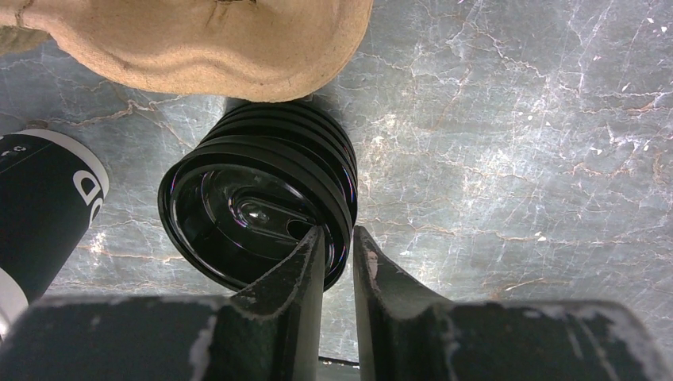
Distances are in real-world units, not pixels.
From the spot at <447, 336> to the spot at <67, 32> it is 5.4 inches.
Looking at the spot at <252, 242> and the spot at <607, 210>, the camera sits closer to the spot at <252, 242>.
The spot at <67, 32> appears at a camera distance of 4.2 inches.
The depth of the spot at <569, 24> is 7.2 inches.
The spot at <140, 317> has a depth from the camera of 1.3 inches.
